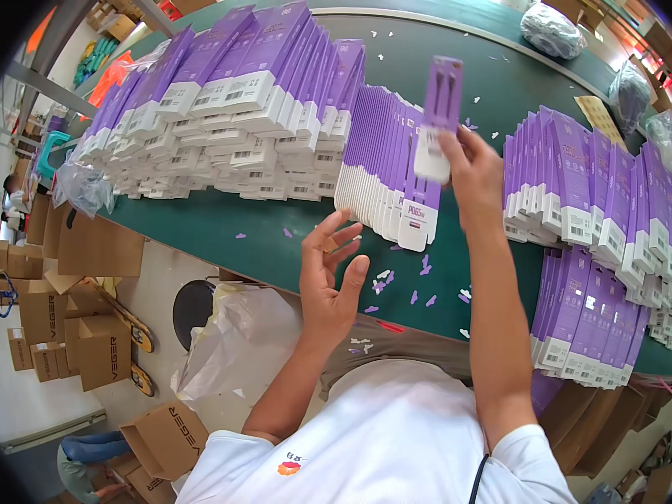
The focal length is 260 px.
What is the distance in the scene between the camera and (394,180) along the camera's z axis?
0.373 m

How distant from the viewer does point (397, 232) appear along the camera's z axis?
370 millimetres

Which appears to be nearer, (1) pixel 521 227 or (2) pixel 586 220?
(2) pixel 586 220

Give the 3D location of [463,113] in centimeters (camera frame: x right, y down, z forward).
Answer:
(24.4, -27.6, 40.6)

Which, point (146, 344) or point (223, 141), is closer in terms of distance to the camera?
point (223, 141)

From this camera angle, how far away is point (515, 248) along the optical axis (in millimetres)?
363

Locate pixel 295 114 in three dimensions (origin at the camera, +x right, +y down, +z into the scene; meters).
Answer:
(-0.049, -0.161, 0.268)

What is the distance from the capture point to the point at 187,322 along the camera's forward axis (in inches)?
32.18

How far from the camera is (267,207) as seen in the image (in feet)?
1.478

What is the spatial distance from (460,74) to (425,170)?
0.179m

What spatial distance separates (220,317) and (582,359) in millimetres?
676

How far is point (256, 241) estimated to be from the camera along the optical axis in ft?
1.471

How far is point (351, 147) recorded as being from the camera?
1.200ft

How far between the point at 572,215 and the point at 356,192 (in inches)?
12.09

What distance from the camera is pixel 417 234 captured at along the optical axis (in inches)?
14.92

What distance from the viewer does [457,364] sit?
469 millimetres

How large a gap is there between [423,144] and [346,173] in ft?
0.386

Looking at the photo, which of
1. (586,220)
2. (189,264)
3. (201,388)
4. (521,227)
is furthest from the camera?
(189,264)

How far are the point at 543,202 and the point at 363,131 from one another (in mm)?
289

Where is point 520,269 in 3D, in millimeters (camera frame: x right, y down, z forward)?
(318, 27, 362)

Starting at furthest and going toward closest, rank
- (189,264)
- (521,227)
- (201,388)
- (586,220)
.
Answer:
(189,264) > (201,388) > (521,227) > (586,220)

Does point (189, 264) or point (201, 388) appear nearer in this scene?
point (201, 388)

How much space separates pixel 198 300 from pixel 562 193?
1.010 metres
